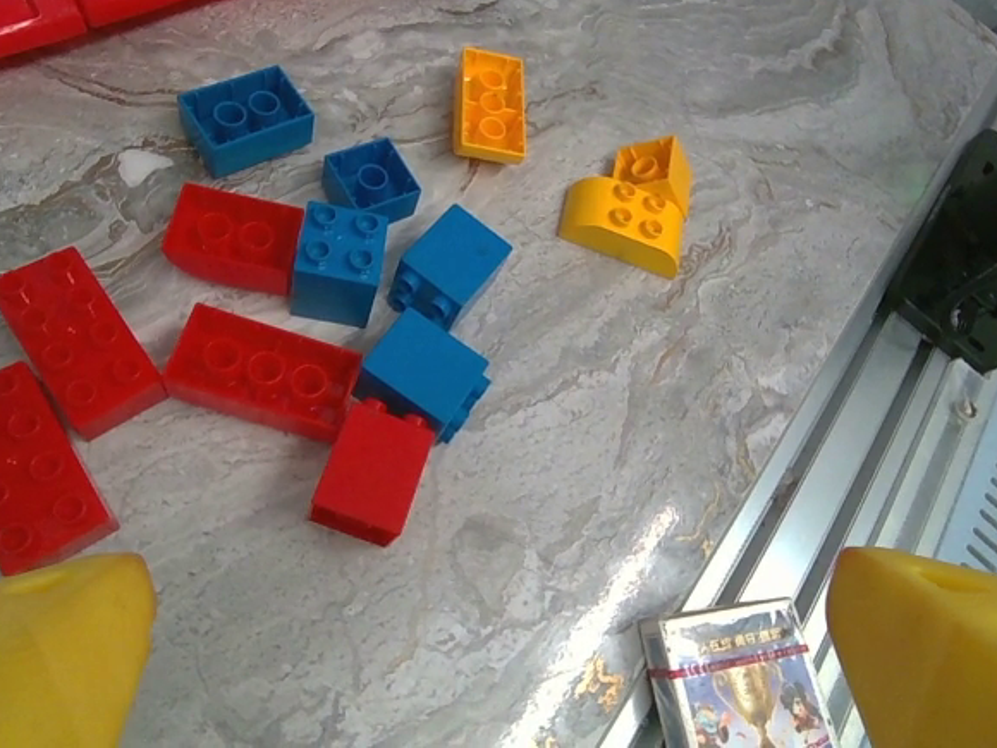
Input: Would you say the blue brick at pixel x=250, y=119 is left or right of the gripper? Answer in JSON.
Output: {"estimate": "left"}
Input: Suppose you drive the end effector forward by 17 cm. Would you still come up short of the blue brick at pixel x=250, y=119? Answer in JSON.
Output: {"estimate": true}
